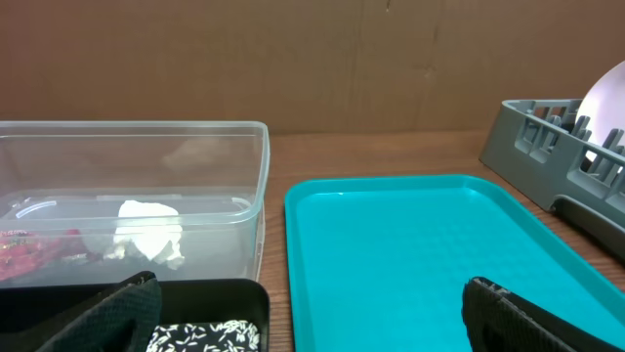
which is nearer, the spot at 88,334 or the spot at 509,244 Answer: The spot at 88,334
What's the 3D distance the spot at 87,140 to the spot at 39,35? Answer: About 27.0 cm
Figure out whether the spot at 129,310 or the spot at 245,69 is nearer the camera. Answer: The spot at 129,310
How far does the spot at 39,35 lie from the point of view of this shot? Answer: About 48.4 cm
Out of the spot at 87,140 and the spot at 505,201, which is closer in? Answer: The spot at 87,140
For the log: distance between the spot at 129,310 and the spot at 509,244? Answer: About 39.0 cm
